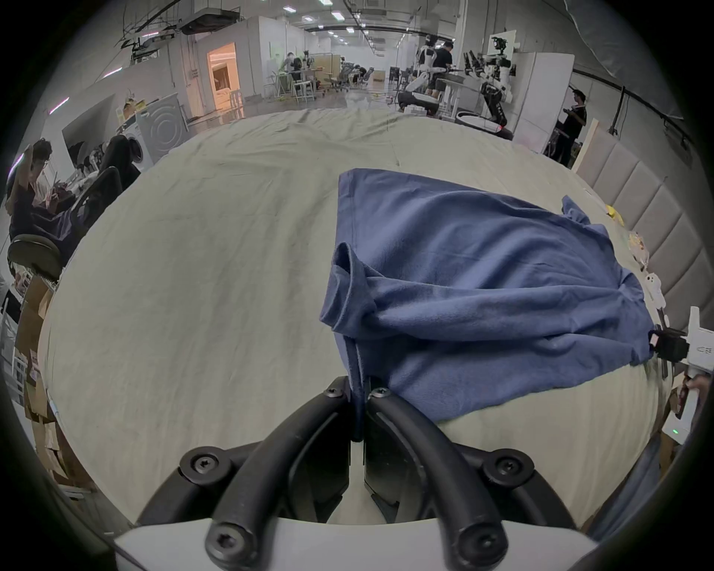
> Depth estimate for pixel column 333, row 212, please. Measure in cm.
23.2
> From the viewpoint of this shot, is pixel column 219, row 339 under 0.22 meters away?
Yes
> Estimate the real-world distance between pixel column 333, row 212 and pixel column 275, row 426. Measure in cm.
21.6
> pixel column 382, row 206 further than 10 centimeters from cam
Yes
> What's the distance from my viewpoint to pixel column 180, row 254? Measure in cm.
19.8
